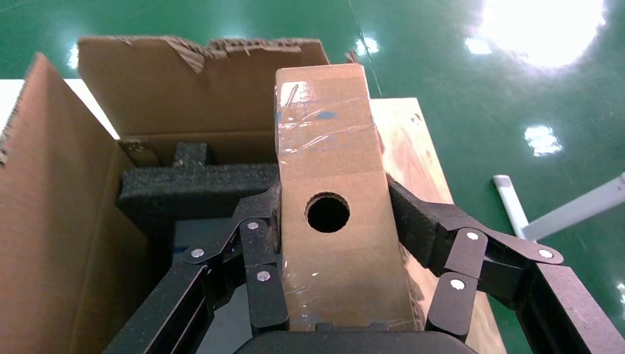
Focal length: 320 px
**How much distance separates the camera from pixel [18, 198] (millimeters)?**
about 262mm

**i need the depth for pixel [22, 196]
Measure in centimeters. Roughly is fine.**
about 27cm

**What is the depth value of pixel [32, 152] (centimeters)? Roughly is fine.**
about 28cm

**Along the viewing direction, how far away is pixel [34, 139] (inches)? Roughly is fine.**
about 11in

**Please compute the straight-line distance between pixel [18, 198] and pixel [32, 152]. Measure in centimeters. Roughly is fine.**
about 4cm

